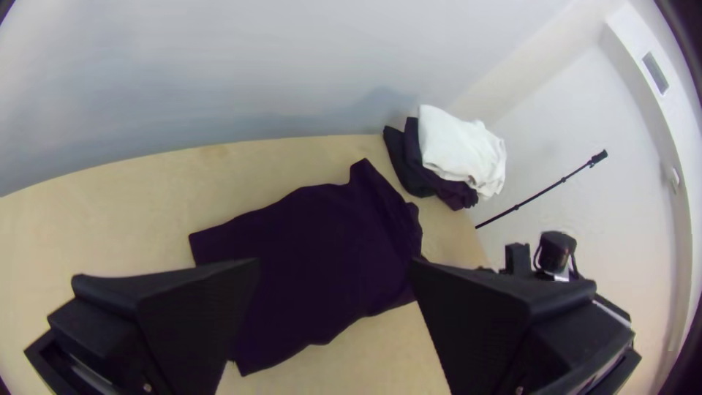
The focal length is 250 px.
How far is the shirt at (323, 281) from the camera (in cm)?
32.4
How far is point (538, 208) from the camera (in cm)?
129.5
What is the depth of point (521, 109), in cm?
131.6
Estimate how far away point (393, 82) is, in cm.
60.8
